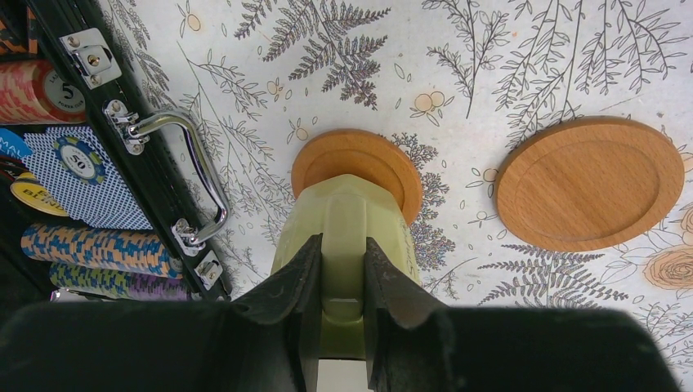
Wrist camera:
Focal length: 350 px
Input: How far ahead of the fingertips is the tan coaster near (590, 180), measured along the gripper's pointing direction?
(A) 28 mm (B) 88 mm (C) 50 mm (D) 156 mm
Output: C
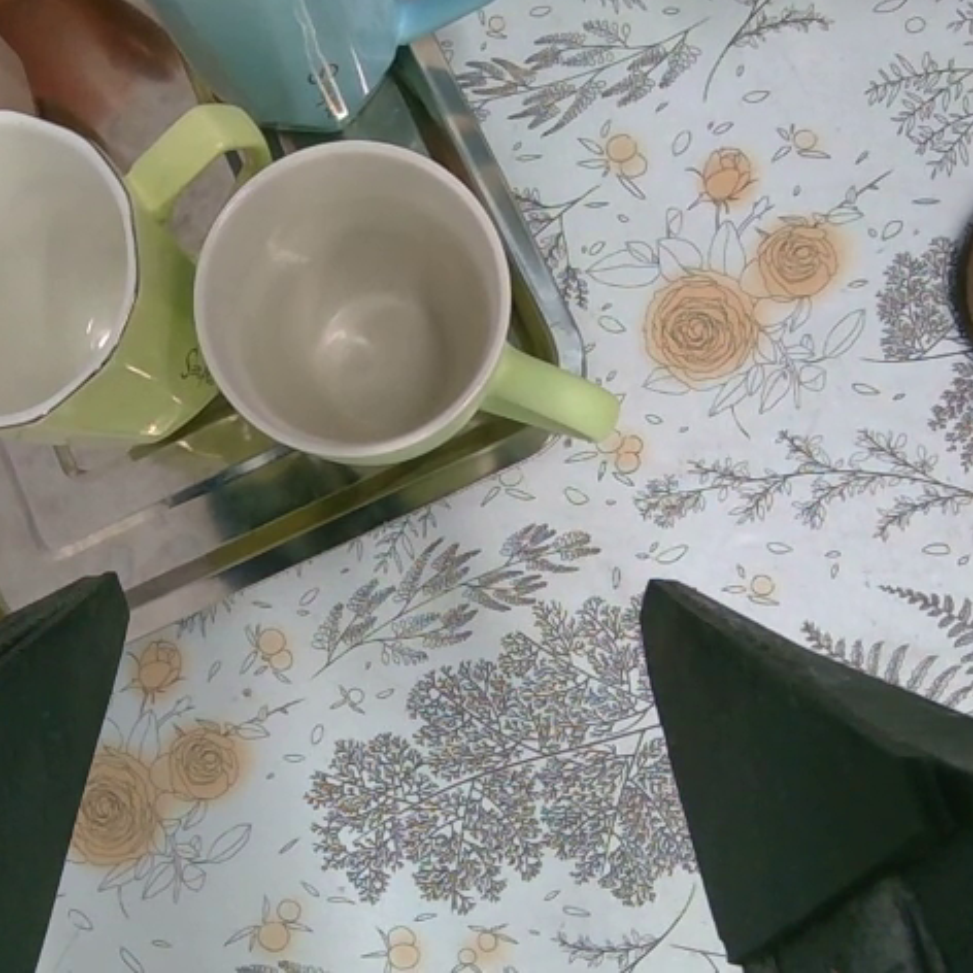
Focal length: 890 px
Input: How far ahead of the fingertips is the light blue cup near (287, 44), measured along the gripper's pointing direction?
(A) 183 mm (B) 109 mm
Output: A
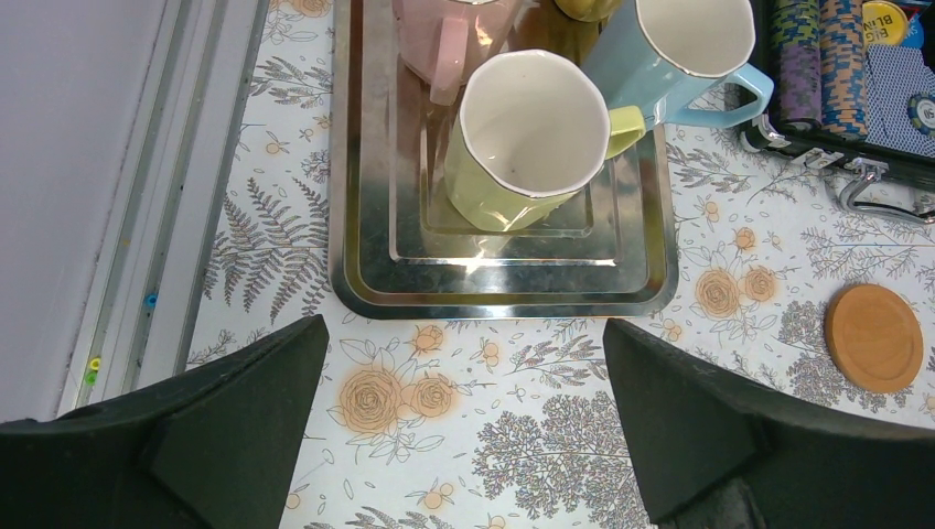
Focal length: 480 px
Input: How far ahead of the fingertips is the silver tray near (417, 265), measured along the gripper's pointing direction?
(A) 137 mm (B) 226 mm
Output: A
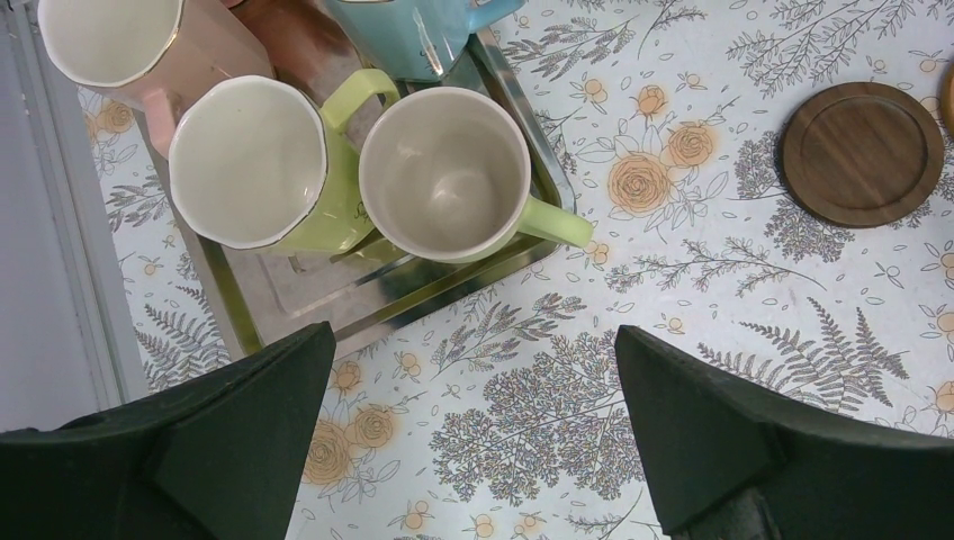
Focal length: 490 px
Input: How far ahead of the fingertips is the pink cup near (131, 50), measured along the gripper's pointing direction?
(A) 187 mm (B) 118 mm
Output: A
